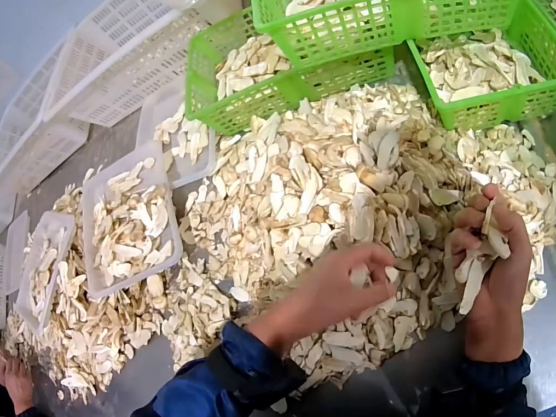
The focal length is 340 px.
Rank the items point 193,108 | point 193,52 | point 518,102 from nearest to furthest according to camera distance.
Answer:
point 518,102 < point 193,108 < point 193,52

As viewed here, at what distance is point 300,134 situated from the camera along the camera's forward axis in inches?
18.67

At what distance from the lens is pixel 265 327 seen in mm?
302

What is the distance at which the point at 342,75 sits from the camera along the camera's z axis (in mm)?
492

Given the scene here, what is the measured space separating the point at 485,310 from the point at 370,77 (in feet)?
1.223

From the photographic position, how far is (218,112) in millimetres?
511

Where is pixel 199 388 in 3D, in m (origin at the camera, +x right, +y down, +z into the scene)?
(-0.078, 0.176, 0.291)

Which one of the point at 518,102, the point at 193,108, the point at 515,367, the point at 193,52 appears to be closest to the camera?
the point at 515,367

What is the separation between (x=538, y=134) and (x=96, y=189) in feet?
2.637

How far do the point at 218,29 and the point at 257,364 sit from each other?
580 millimetres

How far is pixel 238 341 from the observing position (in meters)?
0.299

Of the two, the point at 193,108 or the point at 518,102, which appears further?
the point at 193,108

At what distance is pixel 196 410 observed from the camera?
27.9 centimetres

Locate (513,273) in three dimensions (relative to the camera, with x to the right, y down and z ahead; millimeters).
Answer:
(212, 55, 243)

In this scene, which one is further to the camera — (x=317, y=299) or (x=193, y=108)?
(x=193, y=108)

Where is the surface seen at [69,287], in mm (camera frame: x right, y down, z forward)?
(-408, 148, 551)

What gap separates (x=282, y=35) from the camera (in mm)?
347

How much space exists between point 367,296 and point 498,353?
14.8 cm

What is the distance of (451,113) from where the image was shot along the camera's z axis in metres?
0.351

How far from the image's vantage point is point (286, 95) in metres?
0.509

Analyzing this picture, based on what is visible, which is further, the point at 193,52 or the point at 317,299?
the point at 193,52

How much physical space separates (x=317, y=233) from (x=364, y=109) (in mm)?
183

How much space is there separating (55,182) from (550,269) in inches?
48.87
